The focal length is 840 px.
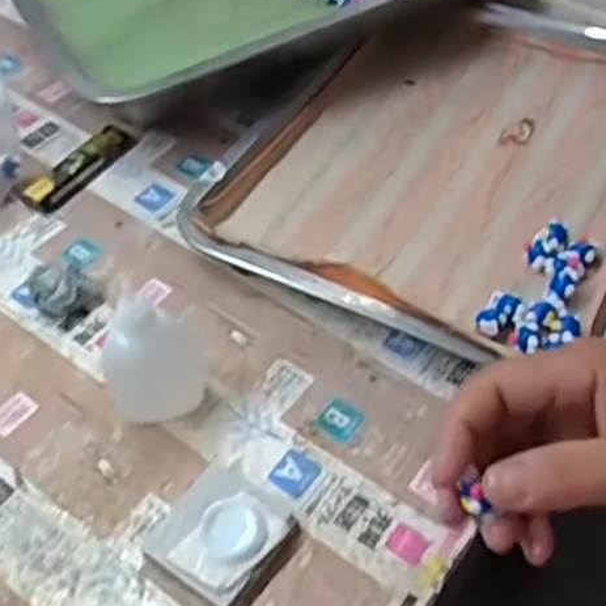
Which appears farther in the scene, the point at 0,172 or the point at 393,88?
the point at 393,88

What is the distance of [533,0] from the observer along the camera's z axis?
0.591 meters

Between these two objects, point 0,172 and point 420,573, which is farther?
point 0,172

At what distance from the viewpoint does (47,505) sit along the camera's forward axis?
15.76 inches

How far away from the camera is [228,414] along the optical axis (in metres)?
0.428

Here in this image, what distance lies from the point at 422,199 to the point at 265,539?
0.770 feet

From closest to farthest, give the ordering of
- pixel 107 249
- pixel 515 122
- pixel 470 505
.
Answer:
1. pixel 470 505
2. pixel 107 249
3. pixel 515 122

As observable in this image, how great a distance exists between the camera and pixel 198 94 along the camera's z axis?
22.61 inches

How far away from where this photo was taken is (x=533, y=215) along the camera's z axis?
19.73 inches

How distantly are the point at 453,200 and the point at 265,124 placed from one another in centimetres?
13.3

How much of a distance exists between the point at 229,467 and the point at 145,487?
0.040 m

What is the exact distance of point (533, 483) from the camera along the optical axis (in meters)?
0.293

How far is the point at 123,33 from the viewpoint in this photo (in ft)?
2.015

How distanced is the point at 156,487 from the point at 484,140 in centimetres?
30.4

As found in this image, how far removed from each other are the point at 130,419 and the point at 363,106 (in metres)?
0.279

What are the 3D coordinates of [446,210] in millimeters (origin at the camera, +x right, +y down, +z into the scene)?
(89, -57, 508)

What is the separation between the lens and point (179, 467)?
0.411 meters

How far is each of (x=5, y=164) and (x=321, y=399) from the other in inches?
9.87

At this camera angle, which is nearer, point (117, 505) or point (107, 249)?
point (117, 505)

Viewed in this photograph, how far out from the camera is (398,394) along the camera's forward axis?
1.413 feet

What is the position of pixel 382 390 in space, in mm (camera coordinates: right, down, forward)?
(41, 45, 434)

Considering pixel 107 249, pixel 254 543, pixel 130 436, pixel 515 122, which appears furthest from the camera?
pixel 515 122

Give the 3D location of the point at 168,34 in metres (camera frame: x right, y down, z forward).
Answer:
(-0.099, -0.197, 0.610)
